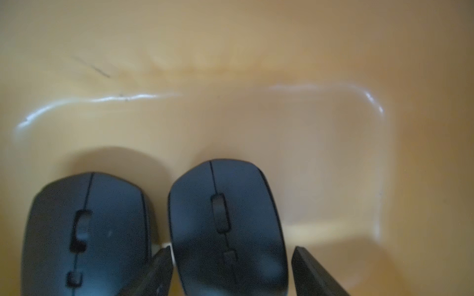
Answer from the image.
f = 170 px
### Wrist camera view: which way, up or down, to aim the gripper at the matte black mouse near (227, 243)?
Up

